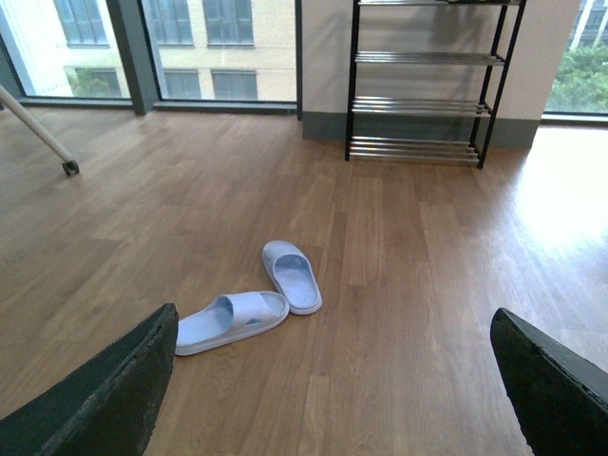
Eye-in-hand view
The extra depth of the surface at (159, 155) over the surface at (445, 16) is 0.259 meters.
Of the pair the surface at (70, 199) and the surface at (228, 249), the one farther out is the surface at (70, 199).
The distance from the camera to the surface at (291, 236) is 1.038 meters.
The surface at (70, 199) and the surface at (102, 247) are 0.354 meters apart.
